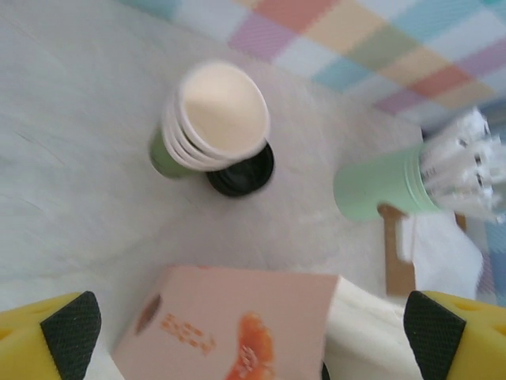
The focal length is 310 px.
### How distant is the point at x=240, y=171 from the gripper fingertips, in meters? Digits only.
0.332

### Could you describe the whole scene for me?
A blurry view from above shows a light grey surface holding stacked pale cups, some dark round items beside them, and a green container of white wrapped sticks near what look like napkins in a brown holder. A pink item with orange markings sits at the bottom, and a multicoloured pastel checkered pattern runs across the top. Two yellow gripper fingers with dark pads reach in from the lower corners.

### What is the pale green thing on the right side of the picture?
It looks like a green cup or container filled with white, paper-wrapped sticks, possibly straws.

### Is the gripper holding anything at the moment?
No, its two yellow fingers with dark pads are spread wide apart with nothing gripped between them.

